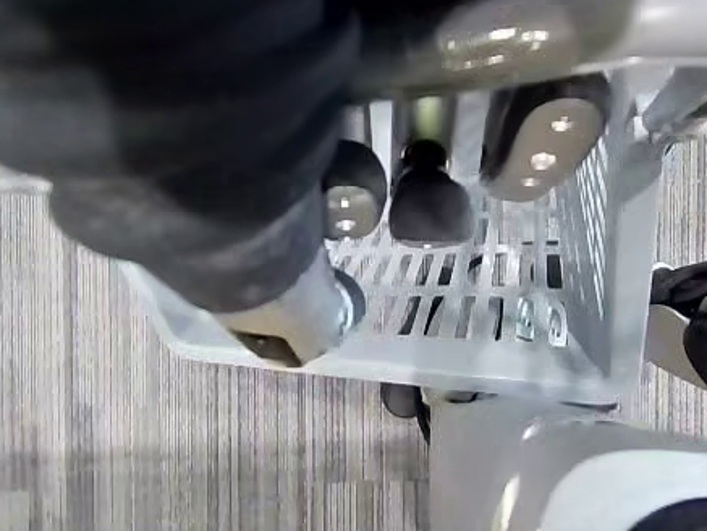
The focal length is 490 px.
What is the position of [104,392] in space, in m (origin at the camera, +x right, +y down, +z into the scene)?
(-0.347, 0.177, 0.666)

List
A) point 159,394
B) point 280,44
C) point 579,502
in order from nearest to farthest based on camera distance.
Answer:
point 280,44 → point 579,502 → point 159,394

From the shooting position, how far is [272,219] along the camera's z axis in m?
0.068

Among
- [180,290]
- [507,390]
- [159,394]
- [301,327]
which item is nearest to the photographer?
[180,290]

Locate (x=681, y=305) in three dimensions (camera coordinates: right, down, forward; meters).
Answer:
(0.194, 0.023, 0.302)

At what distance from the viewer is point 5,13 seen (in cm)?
4.3

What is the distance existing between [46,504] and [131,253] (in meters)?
0.796

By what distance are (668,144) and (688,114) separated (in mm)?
46

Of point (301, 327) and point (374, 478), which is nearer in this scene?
point (301, 327)

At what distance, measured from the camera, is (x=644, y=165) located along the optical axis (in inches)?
5.93

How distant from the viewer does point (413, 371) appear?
26.2cm

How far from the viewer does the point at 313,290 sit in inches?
3.57

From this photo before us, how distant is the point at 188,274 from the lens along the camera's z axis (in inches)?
2.83

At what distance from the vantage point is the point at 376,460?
2.243 ft

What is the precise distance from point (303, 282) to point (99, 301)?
674 millimetres

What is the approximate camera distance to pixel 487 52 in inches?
2.44

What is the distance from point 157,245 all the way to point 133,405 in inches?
27.26

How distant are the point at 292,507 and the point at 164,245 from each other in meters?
0.704

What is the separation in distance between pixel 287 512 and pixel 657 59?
2.397 feet

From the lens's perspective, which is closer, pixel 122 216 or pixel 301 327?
pixel 122 216

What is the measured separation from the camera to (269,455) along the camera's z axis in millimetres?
676

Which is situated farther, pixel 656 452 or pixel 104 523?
pixel 104 523

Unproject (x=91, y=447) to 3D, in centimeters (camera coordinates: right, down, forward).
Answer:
(-36.6, 25.4, 66.7)
